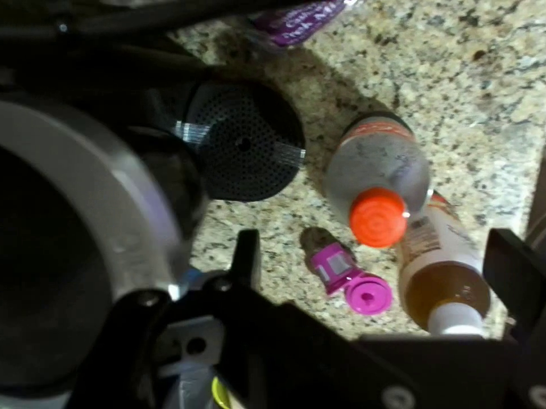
please estimate depth for the small pink-capped bottle located at 337,269
A. 9.8 cm
B. 43.2 cm
C. 20.6 cm
D. 90.8 cm
Answer: B
Give the 3D distance separating the small pink-capped bottle located at 337,269 and the surface at 523,368.
A. 81.4 cm
B. 35.9 cm
C. 54.0 cm
Answer: B
Distance between the surface at 357,259 and the surface at 317,325 please
A. 112.0 cm
B. 66.2 cm
C. 23.2 cm
D. 39.2 cm
Answer: D
How far away from the viewer does the surface at 192,102 sit?
A. 42.1 cm
B. 87.3 cm
Answer: A
does the surface at 268,187 exceed 27 cm in distance from the camera
A. No
B. Yes
Answer: B
Compute the depth of the surface at 317,325 in camera coordinates.
A. 9.1 cm
B. 4.2 cm
Answer: A
How much farther from the camera is the surface at 524,188 than the surface at 523,368?
A. 155.5 cm
B. 71.3 cm
C. 32.7 cm
D. 15.0 cm
Answer: C
